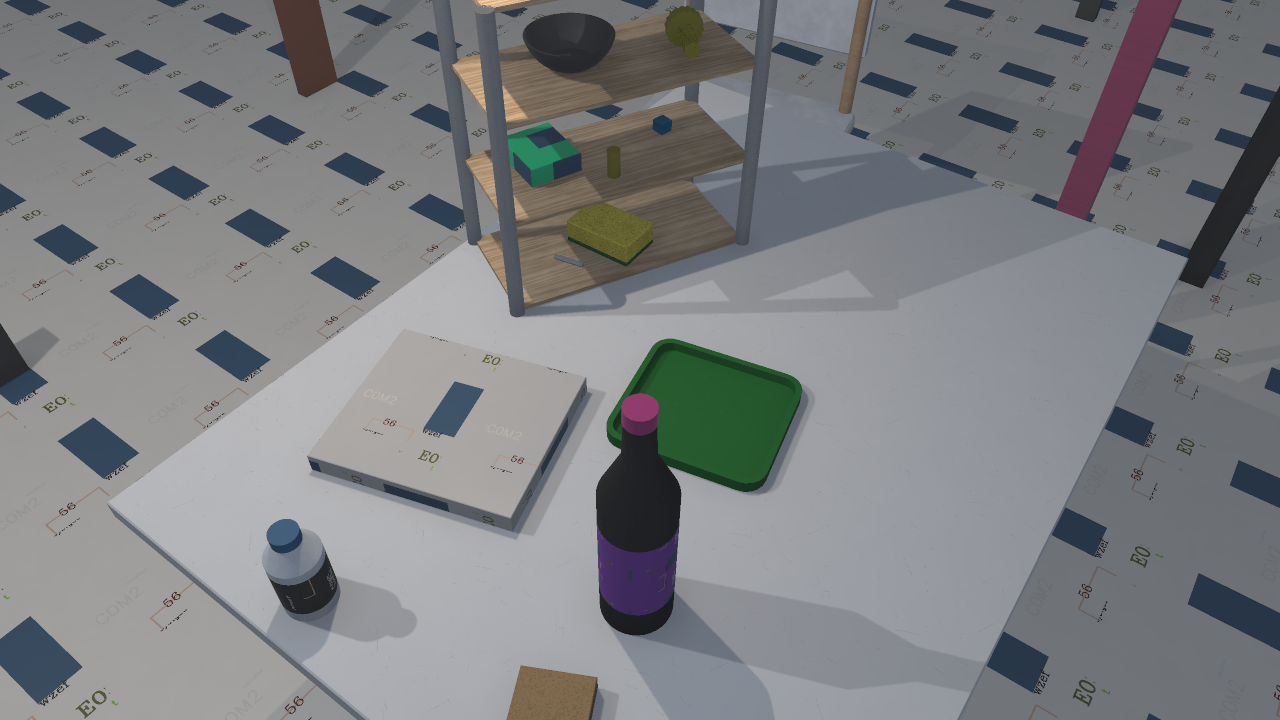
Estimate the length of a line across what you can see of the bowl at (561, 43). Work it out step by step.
Actual size ≈ 10.7 cm
Endpoints: (525, 43), (612, 43)
Size in pixels = 612 - 525 = 87 px
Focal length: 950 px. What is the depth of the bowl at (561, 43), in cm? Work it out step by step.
Depth = focal length · actual size / size in pixels = 950 · 10.7 / 87 = 116.8 cm
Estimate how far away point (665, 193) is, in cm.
145.9
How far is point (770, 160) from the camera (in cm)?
153.6
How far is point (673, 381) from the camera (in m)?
1.187
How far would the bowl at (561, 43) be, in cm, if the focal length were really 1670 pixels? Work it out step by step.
Depth = focal length · actual size / size in pixels = 1670 · 10.7 / 87 = 205.4 cm
